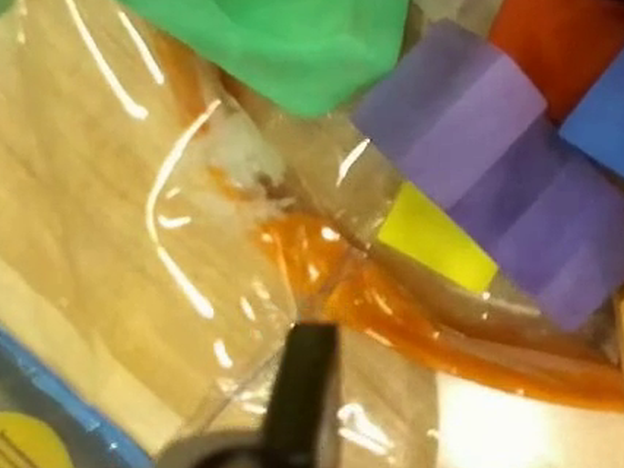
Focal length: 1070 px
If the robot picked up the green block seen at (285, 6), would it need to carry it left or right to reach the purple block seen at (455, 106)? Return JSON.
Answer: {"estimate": "right"}
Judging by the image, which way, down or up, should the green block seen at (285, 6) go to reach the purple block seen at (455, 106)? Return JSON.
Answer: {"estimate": "down"}
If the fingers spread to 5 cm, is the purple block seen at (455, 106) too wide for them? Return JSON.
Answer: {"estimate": false}
